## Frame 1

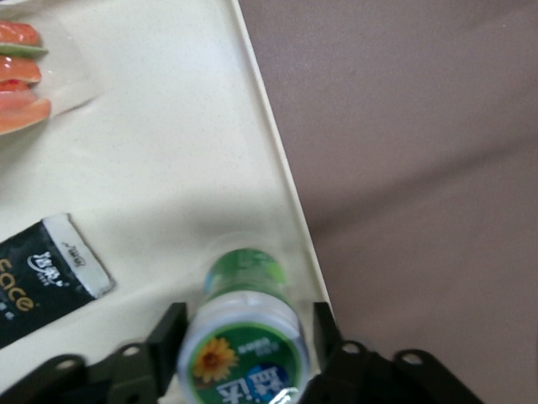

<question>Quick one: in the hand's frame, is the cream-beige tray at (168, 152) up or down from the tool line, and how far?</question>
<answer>Up: 3.1 inches</answer>
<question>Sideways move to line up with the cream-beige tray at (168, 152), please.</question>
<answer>Left: 2.1 inches</answer>
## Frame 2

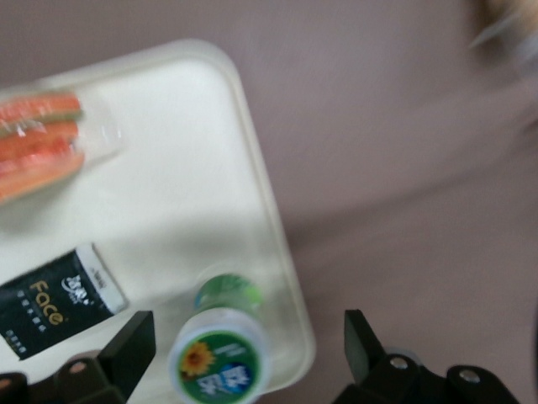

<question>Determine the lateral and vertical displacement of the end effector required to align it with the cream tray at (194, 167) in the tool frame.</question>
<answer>Left: 1.9 inches / up: 2.7 inches</answer>
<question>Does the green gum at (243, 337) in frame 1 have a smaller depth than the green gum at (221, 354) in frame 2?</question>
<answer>Yes</answer>
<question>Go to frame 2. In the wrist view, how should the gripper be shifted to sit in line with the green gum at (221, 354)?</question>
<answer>Left: 0.7 inches / down: 1.0 inches</answer>
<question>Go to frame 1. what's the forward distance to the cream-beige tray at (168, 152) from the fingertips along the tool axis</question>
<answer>1.9 inches</answer>
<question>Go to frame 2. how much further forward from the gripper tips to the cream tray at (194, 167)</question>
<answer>3.6 inches</answer>
